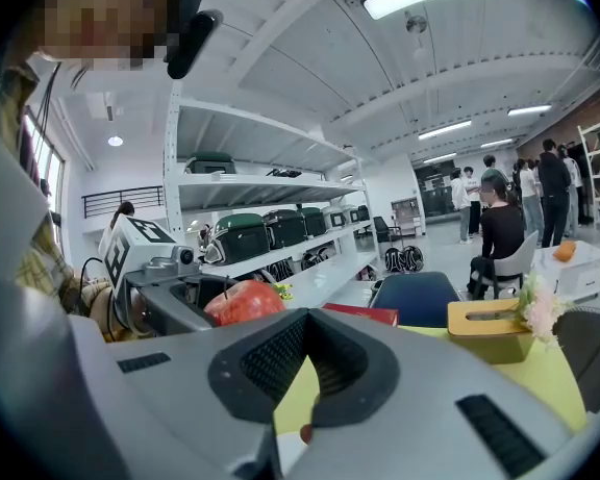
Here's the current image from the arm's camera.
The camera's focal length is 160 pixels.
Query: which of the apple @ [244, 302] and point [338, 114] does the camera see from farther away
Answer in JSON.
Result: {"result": "point [338, 114]"}
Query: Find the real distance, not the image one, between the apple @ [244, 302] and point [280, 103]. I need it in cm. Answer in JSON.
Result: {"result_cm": 241.9}
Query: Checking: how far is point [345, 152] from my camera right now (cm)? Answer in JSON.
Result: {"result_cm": 160.9}
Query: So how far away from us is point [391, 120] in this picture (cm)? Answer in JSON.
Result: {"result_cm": 246.7}
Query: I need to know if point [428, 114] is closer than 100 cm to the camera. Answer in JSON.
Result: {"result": false}
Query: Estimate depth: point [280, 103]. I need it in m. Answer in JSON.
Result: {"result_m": 1.664}
